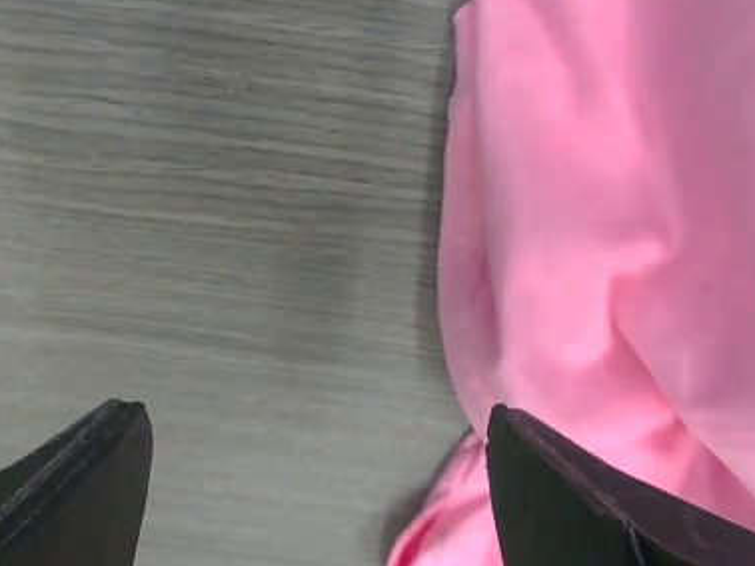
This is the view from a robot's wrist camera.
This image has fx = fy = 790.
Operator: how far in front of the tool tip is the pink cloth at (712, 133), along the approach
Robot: 52 mm
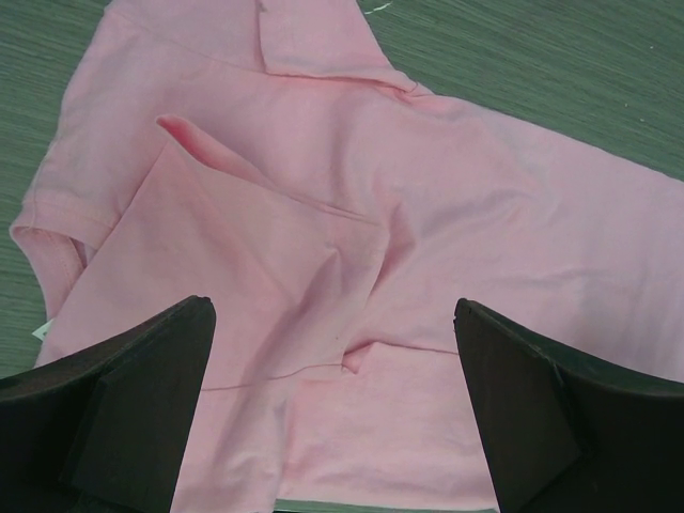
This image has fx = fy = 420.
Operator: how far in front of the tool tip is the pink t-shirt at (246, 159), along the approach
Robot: 149 mm
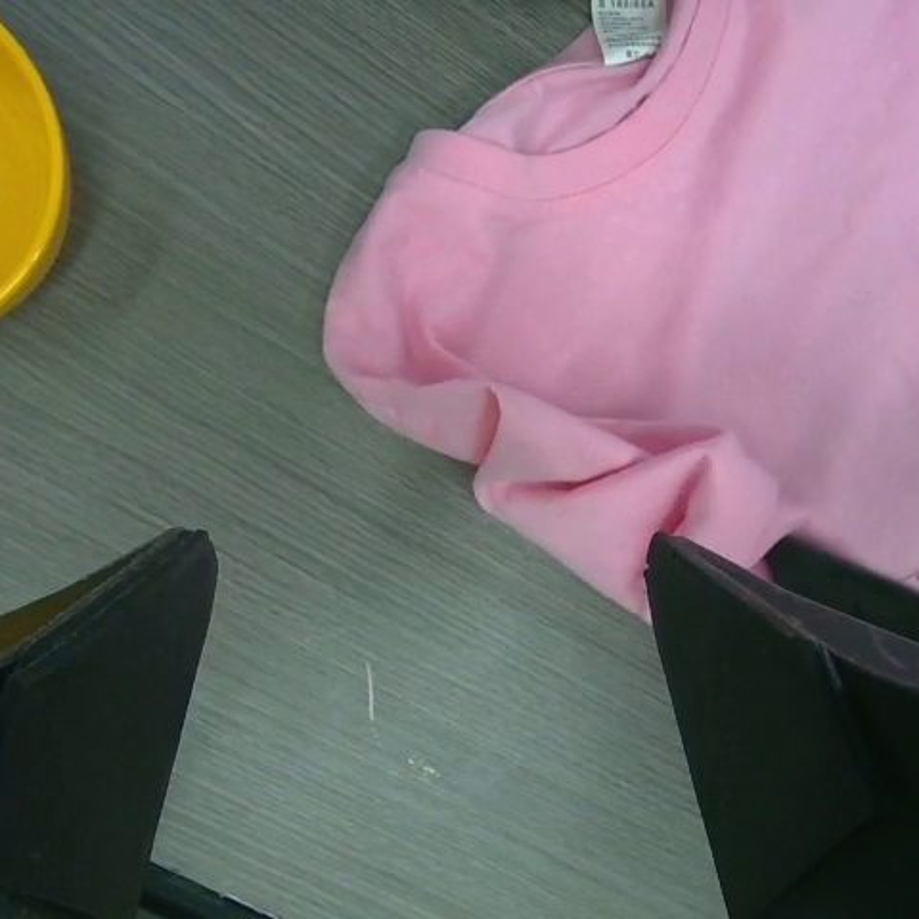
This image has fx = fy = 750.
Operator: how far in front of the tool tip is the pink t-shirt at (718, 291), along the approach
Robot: 175 mm
